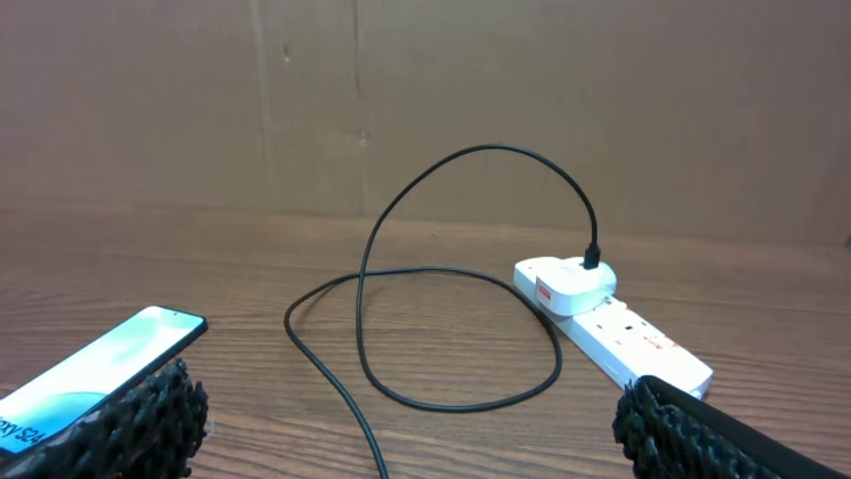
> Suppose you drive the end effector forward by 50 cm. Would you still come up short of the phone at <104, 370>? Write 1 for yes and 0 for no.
0
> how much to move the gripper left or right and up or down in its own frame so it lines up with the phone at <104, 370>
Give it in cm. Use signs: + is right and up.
-25.8, -17.0
